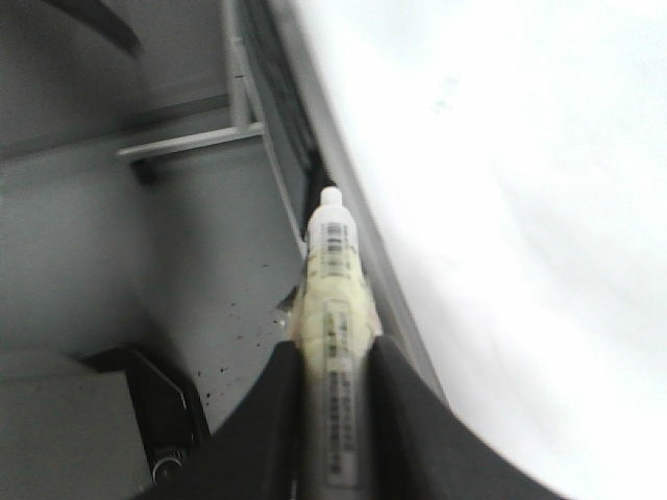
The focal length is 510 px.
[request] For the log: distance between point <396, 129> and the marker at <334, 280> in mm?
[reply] 212 millimeters.
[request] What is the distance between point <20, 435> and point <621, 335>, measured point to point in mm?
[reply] 632 millimeters.
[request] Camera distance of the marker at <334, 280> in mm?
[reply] 124 millimeters.
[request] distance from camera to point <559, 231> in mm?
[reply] 246 millimeters.
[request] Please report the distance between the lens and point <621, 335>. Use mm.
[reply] 227 millimeters.
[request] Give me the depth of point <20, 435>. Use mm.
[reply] 586 millimeters.
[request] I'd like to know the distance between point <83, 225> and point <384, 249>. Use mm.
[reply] 1088 millimeters.
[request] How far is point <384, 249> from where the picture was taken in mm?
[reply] 323 millimeters.
